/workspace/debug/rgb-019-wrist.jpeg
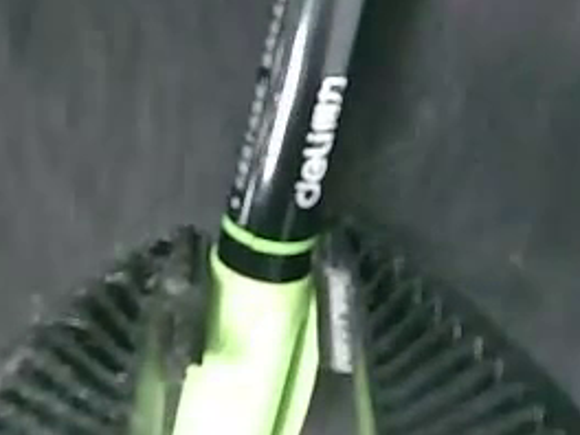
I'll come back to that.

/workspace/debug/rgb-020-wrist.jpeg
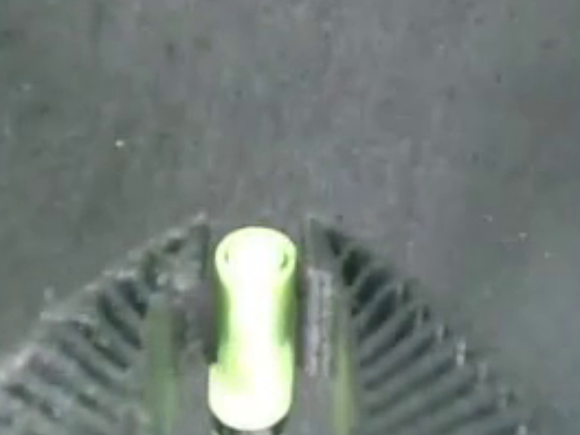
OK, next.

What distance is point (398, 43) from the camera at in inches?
approx. 7.6 in

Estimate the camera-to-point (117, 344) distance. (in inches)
approx. 4.2 in

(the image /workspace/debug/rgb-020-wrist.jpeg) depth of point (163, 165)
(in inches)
approx. 7.9 in

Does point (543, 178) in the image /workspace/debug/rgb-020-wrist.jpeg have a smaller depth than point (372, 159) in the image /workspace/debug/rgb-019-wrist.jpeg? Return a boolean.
false

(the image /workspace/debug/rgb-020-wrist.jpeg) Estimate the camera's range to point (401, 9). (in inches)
approx. 7.5 in

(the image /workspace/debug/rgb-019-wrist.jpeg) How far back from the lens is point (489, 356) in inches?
approx. 4.2 in

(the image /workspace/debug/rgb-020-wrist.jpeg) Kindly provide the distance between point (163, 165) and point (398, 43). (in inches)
approx. 2.1 in

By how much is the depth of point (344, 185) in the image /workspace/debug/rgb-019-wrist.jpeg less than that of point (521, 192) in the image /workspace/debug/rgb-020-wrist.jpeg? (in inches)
2.7 in

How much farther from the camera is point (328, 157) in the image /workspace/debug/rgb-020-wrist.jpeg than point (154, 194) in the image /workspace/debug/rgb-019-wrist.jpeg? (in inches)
2.5 in

